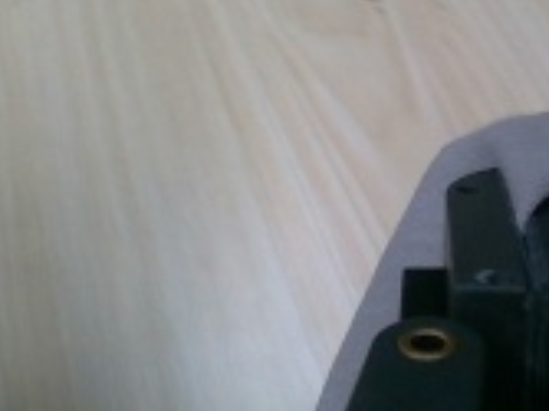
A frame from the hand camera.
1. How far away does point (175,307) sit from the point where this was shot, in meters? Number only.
0.266
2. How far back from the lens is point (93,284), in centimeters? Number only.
28.3
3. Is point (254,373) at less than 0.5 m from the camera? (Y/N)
Y
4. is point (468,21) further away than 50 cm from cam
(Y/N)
N
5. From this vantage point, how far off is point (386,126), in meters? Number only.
0.266
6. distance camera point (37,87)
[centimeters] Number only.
34.2
